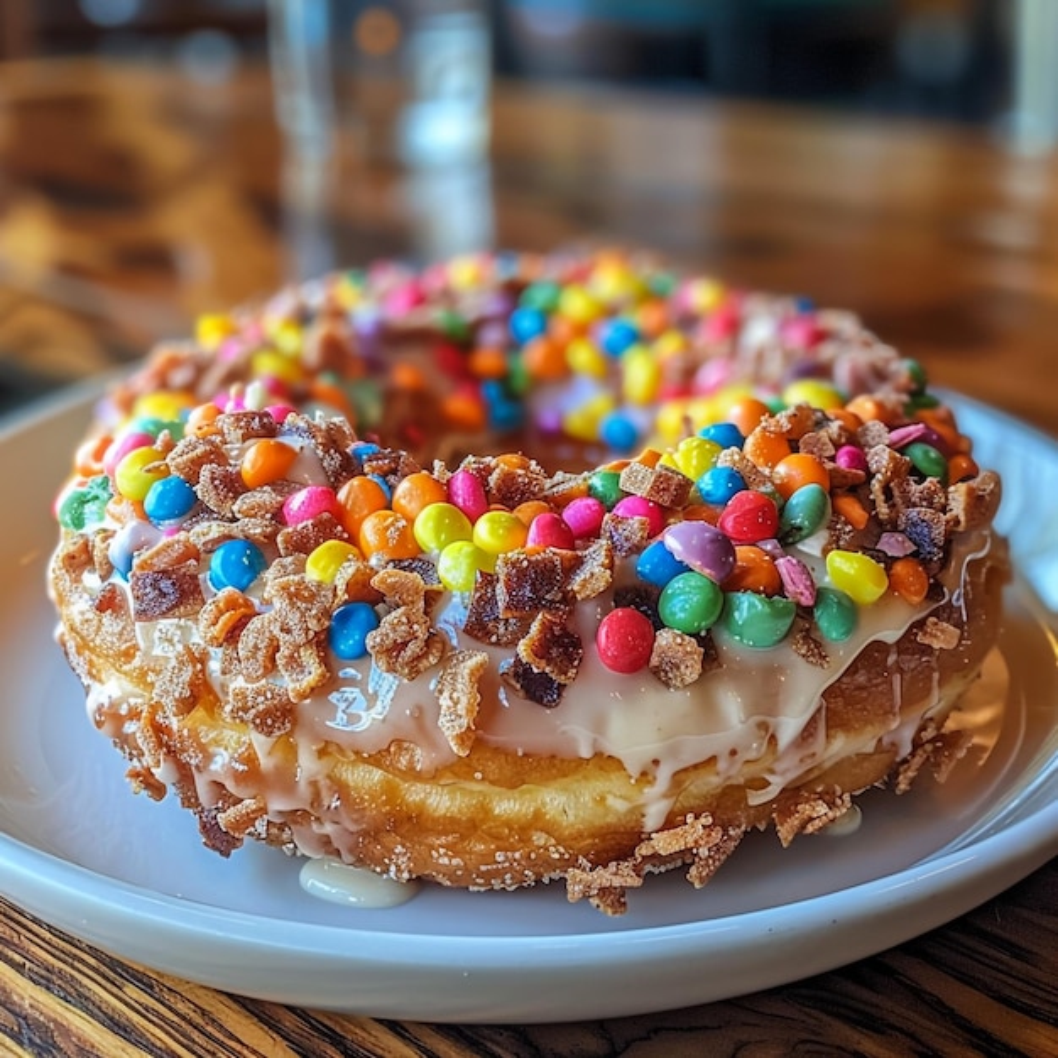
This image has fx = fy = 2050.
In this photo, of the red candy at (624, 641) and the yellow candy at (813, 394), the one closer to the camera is the red candy.
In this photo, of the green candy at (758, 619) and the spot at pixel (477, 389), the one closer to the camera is the green candy at (758, 619).
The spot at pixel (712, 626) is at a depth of 0.21 m.
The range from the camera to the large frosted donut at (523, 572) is 0.21 m.
